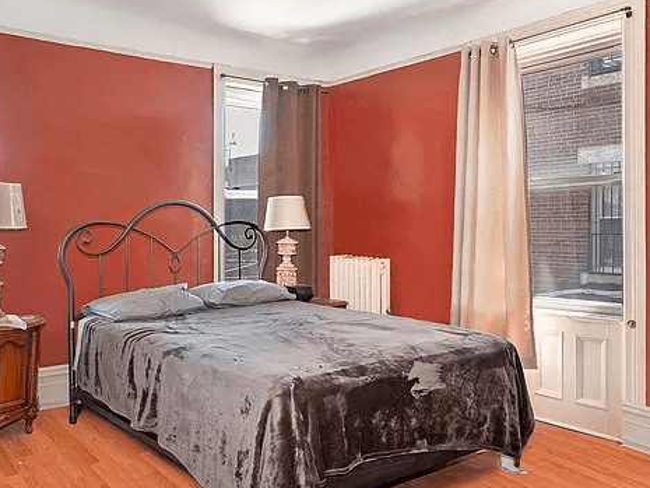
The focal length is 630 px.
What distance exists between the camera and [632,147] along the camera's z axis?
149 inches

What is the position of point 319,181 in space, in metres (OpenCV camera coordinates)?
(-0.12, -0.56, 5.53)

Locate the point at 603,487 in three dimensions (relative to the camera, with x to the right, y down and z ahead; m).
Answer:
(1.23, 1.12, 3.21)

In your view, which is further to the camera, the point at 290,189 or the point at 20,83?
the point at 290,189

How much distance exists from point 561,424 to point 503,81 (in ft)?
7.20

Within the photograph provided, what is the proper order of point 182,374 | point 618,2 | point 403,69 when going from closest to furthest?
point 182,374 → point 618,2 → point 403,69

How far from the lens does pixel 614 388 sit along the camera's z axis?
395 cm

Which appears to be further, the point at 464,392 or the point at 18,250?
the point at 18,250

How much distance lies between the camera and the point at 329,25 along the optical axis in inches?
192

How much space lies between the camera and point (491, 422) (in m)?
3.17

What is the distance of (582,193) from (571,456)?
5.20 ft

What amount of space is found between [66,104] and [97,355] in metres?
1.80

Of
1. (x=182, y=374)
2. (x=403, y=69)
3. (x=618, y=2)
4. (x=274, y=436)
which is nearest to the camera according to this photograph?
(x=274, y=436)

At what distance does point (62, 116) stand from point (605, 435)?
393cm

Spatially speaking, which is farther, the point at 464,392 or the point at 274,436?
the point at 464,392

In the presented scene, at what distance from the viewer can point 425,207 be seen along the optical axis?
4.92 m

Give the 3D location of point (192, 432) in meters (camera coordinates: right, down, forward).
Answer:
(-0.59, 0.79, 2.60)

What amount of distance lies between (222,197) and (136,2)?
160cm

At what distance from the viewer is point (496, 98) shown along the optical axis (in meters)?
4.35

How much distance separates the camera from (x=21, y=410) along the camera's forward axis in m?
3.36

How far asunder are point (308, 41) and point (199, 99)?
1.10 m

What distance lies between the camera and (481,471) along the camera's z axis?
10.8ft

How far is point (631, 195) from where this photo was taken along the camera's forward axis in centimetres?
380
